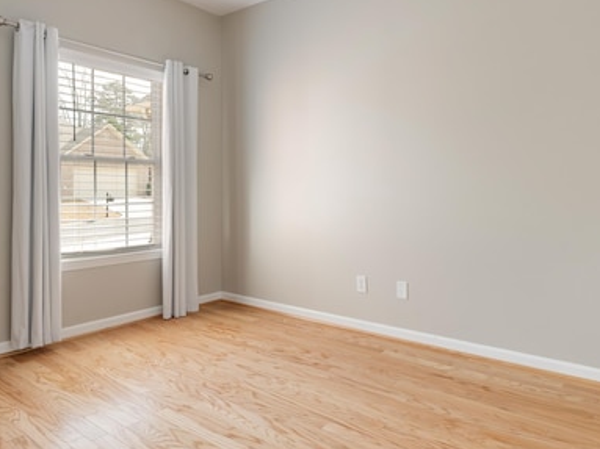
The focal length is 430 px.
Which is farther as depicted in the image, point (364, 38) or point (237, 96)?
point (237, 96)

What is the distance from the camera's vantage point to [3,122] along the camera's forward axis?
290 cm

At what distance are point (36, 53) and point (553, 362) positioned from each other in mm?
3931

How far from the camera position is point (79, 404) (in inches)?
92.4

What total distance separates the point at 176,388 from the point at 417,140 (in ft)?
7.48

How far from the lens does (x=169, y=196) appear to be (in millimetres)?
3831

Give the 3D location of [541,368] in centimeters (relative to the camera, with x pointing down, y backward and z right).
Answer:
(87, -278, 148)

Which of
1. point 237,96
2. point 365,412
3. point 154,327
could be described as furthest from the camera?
point 237,96

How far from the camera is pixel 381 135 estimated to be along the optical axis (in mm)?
3329

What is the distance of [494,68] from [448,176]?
0.77 m

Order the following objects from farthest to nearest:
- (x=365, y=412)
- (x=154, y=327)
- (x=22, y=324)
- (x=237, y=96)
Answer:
(x=237, y=96), (x=154, y=327), (x=22, y=324), (x=365, y=412)

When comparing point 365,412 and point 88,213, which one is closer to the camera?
point 365,412

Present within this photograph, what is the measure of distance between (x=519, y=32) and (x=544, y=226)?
1.24 metres

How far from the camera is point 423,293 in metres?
3.21

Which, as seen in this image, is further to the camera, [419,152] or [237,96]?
[237,96]

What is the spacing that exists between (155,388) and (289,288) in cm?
170

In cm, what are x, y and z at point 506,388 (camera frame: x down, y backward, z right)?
(91, -253, 116)

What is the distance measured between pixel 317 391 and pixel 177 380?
82cm

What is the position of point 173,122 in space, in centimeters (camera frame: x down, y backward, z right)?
(-92, -380, -114)

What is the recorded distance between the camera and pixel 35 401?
237 cm

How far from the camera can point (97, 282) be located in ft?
11.6

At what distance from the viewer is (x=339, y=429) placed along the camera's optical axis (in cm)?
211

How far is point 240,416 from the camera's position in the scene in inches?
87.5
